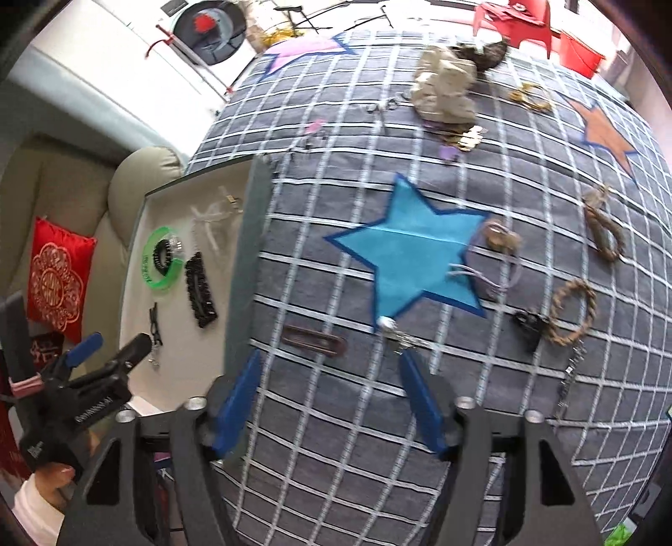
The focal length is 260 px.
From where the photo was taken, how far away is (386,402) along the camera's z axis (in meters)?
0.18

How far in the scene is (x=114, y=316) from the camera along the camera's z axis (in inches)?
19.01

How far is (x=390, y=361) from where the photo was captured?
18.4 cm

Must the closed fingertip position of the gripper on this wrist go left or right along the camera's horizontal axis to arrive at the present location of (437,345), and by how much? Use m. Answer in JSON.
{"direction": "right", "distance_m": 0.079}

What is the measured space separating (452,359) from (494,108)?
26.4cm

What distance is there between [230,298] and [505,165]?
0.27 meters

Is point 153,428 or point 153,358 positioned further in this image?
point 153,358

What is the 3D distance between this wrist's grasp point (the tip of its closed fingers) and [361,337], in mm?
70

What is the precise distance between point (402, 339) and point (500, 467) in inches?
5.73

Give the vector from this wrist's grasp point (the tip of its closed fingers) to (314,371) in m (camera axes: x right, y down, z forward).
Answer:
(-0.013, 0.032, 0.072)

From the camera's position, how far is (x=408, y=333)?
18.4 cm

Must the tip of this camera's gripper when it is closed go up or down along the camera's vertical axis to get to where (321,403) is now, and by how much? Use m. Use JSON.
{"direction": "down", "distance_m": 0.058}

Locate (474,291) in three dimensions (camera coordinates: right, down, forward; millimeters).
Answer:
(109, 3, 173)

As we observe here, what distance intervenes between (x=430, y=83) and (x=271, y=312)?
271 millimetres

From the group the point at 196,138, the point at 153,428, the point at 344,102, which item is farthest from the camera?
the point at 196,138

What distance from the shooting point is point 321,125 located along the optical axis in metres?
0.25

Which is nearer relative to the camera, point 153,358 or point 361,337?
point 361,337

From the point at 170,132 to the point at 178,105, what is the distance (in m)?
0.16

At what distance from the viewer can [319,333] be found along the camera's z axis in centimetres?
20.0

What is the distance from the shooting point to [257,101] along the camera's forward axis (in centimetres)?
29.5

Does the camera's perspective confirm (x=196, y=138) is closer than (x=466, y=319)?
No

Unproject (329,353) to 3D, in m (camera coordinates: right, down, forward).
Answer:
(0.000, 0.051, 0.194)

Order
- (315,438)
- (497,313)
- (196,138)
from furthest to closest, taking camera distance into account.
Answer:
(196,138), (315,438), (497,313)

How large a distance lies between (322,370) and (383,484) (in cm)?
11.4

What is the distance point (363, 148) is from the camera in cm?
22.4

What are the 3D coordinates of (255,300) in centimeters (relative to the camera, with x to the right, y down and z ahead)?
(-6.7, 1.3, 23.0)

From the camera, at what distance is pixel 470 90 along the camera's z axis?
198 mm
